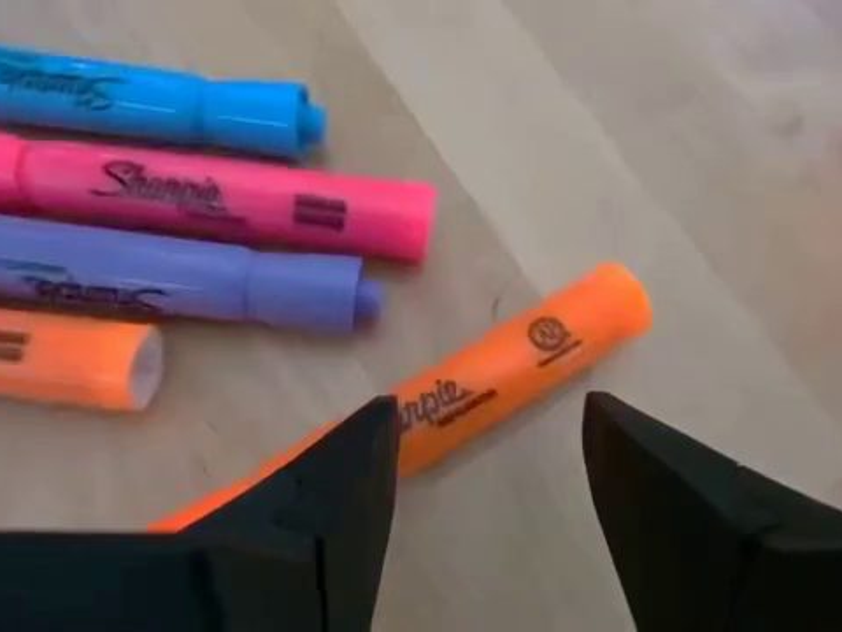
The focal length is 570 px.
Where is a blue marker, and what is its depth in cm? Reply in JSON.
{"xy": [97, 97], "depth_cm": 12.9}
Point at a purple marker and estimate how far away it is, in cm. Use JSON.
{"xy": [113, 272], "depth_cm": 11.7}
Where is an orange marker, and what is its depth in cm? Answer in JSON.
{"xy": [516, 359], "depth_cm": 11.9}
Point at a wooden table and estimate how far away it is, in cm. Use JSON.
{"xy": [709, 229], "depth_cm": 15.2}
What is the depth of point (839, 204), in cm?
15.8
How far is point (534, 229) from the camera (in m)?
0.148
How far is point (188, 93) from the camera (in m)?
0.131
